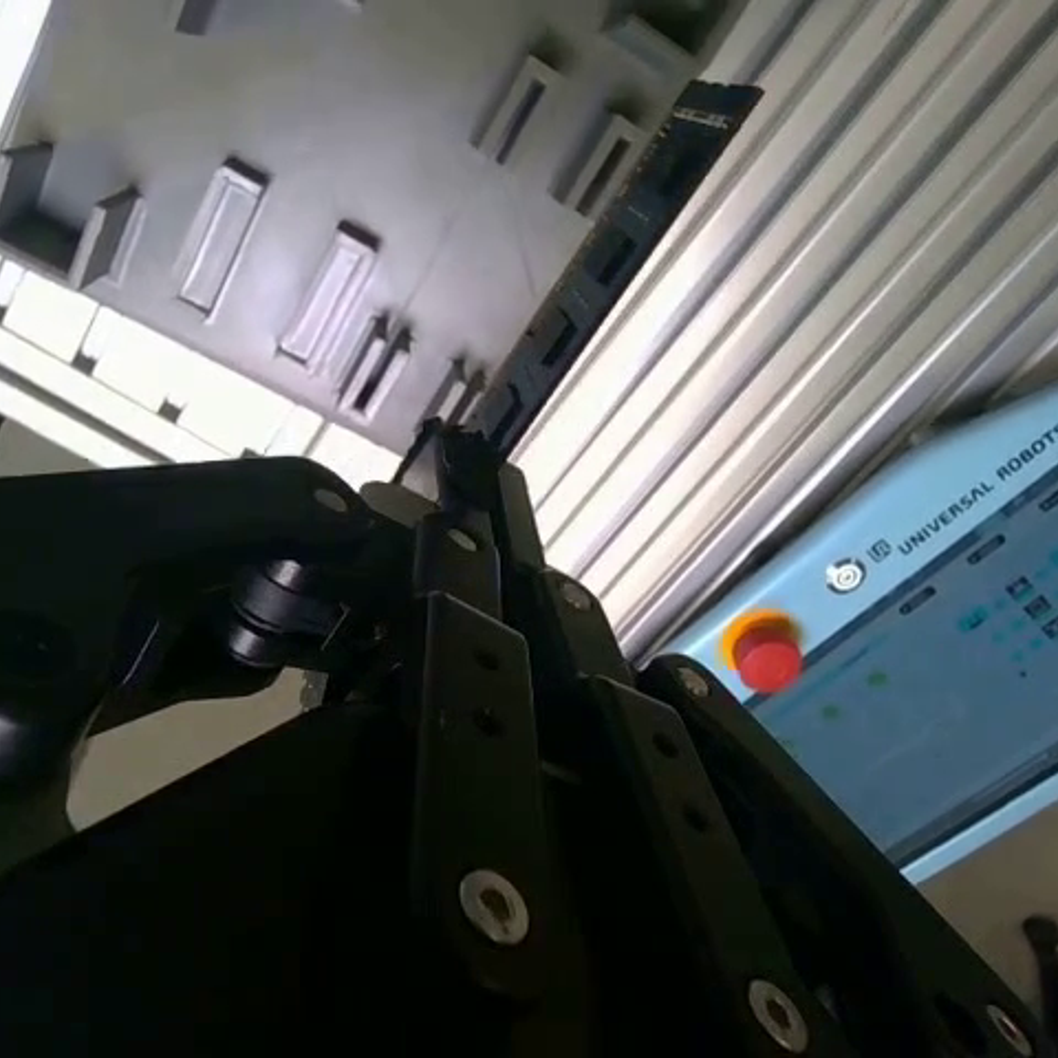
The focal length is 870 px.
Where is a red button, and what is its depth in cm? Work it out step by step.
Location: (765, 651)
Edges: (737, 668), (800, 648)
Apparent size = sqrt((800 - 737)**2 + (668 - 648)**2) = 66 px
Actual size ~ 2.8 cm
Distance from the camera = focal length * actual size / apparent size = 870 * 2.8 / 66 = 36.9 cm
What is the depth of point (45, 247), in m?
0.312
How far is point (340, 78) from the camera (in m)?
0.311
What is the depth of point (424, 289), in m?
0.347
